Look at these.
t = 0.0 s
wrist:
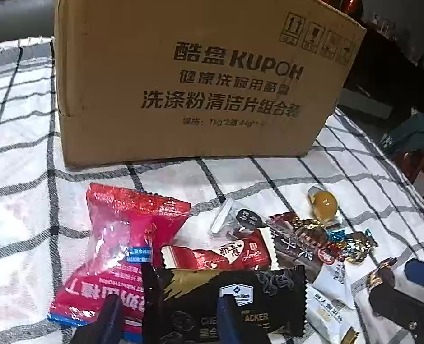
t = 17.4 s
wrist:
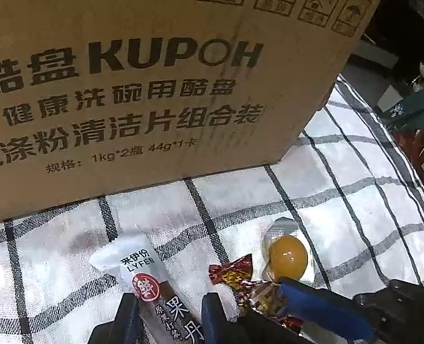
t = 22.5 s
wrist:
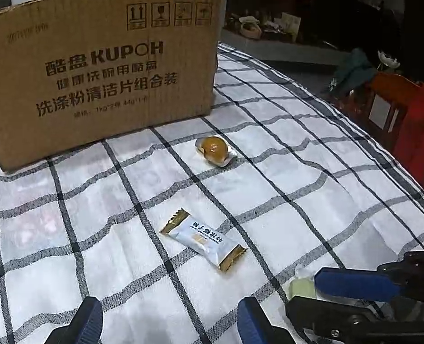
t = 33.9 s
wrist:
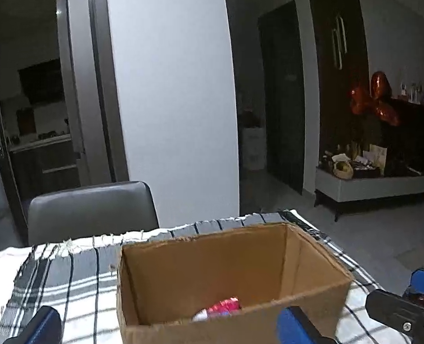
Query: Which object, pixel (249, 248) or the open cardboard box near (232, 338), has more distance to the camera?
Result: Pixel (249, 248).
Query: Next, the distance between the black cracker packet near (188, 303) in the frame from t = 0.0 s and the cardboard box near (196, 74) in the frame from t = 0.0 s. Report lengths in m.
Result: 0.136 m.
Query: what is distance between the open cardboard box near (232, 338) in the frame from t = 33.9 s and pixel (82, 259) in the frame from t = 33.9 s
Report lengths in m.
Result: 0.463 m.
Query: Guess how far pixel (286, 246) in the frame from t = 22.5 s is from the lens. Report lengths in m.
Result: 0.196 m.
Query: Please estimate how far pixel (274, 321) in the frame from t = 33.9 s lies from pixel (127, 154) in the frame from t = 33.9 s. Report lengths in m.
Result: 1.273 m.
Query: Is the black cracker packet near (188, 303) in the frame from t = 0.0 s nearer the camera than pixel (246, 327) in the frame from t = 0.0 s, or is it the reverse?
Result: Pixel (246, 327) in the frame from t = 0.0 s.
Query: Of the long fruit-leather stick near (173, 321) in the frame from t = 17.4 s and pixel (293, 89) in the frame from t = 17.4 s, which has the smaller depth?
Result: The long fruit-leather stick near (173, 321) in the frame from t = 17.4 s.
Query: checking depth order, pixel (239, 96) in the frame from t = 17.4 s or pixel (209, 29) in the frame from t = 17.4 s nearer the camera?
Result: Pixel (209, 29) in the frame from t = 17.4 s.
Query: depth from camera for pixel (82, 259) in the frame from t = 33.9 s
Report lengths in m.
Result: 0.552 m.
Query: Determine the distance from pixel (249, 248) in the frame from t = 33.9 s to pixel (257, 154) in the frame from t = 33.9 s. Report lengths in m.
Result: 3.411 m.
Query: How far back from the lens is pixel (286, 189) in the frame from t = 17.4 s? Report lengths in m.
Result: 0.191 m.
